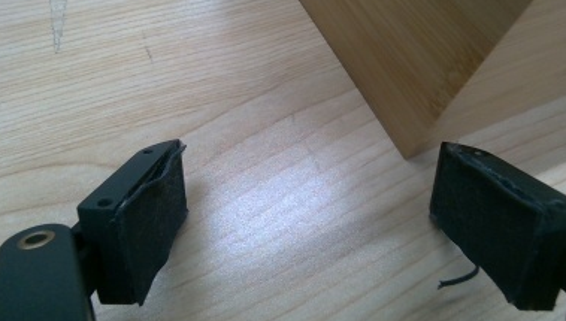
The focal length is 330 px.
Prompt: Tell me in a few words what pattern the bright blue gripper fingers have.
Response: The fingers are black, not blue

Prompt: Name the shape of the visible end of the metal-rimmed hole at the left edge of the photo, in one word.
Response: Round

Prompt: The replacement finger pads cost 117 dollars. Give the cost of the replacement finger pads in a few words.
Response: 117 dollars

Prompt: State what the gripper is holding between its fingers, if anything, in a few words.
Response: Nothing, it's empty

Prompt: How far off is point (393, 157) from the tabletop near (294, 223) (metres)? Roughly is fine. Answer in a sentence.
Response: I'd say 0.04 meters.

